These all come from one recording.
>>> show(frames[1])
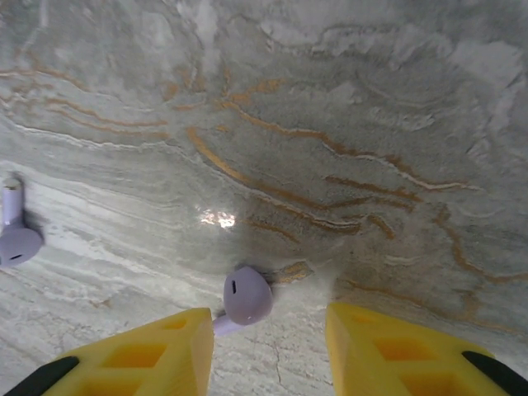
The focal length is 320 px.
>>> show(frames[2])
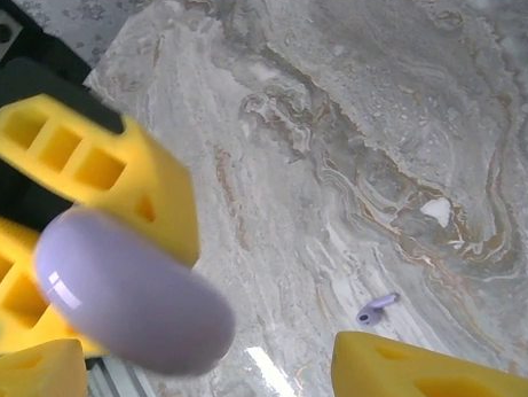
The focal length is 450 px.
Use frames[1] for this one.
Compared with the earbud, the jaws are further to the right in the image.
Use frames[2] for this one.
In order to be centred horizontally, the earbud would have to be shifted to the left.
